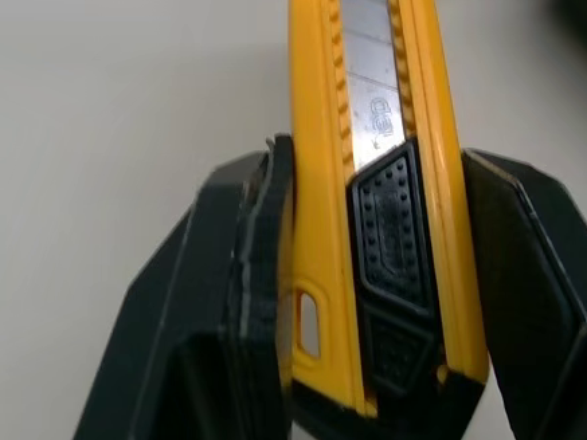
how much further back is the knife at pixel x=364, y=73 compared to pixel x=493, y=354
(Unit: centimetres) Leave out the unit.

2.4

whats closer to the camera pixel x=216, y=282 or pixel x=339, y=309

pixel x=216, y=282

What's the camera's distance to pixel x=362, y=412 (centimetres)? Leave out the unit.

8.2

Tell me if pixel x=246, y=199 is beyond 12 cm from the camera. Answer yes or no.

no

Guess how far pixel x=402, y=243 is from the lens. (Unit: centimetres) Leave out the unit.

8.6

